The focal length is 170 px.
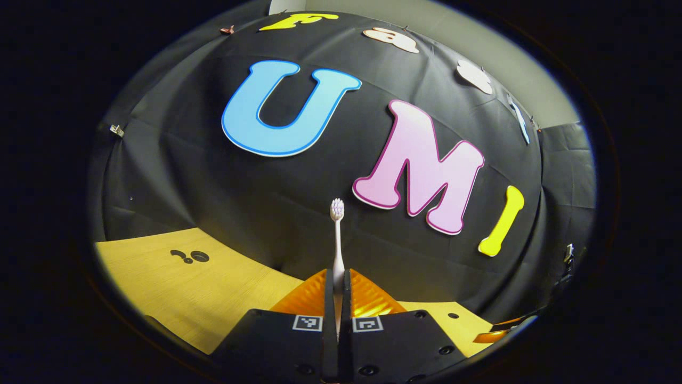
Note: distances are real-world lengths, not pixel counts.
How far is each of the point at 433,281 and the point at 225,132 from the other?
0.785 m

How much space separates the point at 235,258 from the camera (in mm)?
402

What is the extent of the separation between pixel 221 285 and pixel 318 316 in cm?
35.5

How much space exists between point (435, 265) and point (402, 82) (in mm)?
622

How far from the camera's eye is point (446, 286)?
1.453 feet

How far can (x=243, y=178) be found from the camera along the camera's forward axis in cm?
37.9

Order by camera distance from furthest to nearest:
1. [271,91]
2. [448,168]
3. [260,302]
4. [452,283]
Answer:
[452,283], [448,168], [271,91], [260,302]

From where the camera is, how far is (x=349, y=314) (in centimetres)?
6.6

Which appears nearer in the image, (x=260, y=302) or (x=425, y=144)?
(x=260, y=302)

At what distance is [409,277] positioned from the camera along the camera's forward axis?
1.382ft

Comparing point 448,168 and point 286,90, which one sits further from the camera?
point 448,168

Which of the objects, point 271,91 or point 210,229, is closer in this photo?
point 271,91

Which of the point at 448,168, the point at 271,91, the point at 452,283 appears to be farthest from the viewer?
the point at 452,283

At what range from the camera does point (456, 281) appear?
1.449 feet

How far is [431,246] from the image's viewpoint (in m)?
0.413

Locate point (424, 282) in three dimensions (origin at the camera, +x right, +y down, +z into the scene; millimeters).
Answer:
(270, 314, 431)

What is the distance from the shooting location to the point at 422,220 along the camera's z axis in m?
0.402

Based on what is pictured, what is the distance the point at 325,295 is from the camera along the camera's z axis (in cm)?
8.5

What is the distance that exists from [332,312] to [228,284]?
0.362 meters

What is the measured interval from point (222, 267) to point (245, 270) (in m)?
0.068

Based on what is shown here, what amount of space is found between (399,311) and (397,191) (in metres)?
0.348

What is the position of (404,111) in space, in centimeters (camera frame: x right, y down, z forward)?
(16.4, -24.4, 36.5)

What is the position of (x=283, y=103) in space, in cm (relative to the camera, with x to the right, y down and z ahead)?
(-13.7, -25.6, 34.1)
